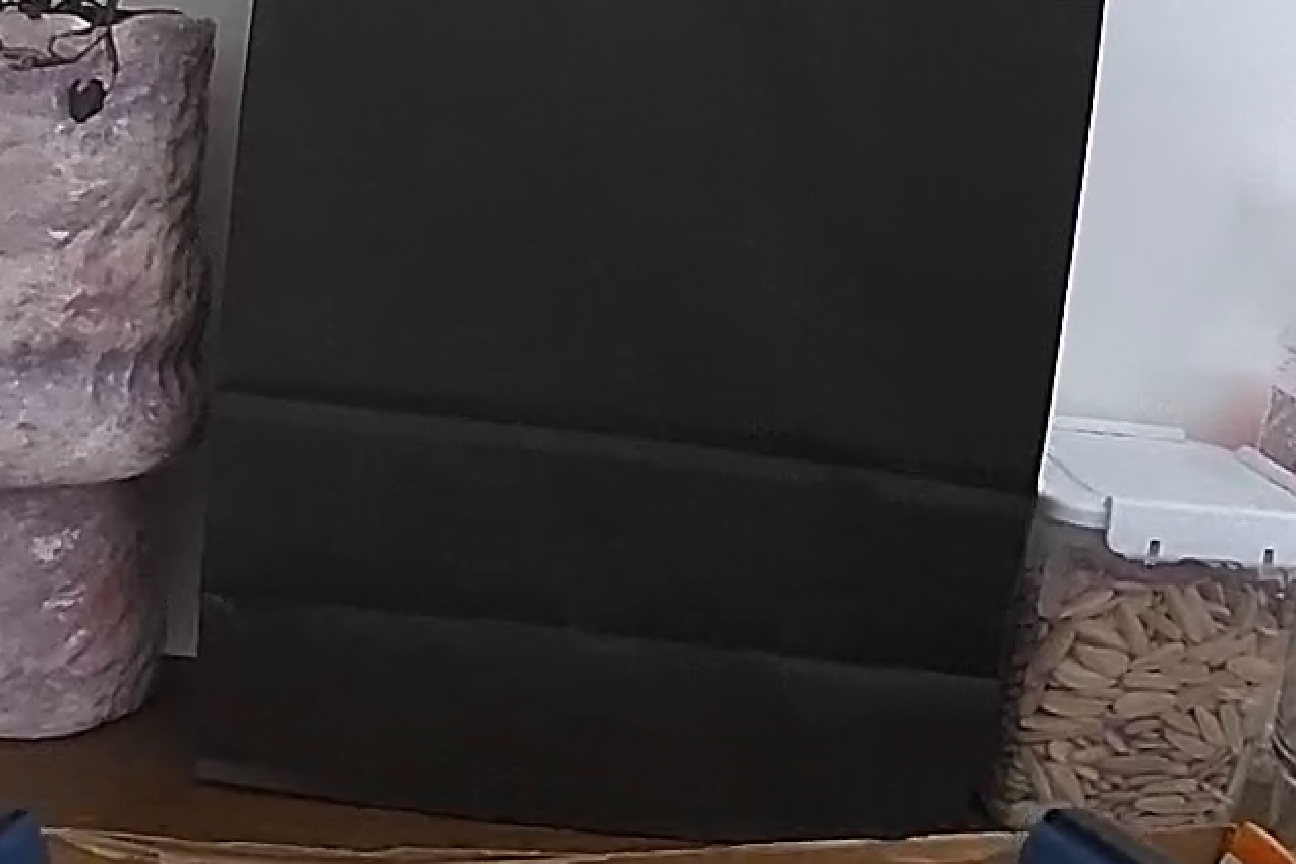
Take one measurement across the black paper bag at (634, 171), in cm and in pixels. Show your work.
True span ~ 25.0 cm
Edges: (240, 124), (1072, 224)
Apparent span = sqrt((1072 - 240)**2 + (224 - 124)**2) = 838 px
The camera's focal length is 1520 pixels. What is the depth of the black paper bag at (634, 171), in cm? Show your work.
Distance = focal length * true span / apparent span = 1520 * 25.0 / 838 = 45.3 cm
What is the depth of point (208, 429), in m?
0.46
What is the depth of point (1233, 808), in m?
0.48
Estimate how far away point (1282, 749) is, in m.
0.46
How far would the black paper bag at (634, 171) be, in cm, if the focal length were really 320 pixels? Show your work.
Distance = focal length * true span / apparent span = 320 * 25.0 / 838 = 9.5 cm
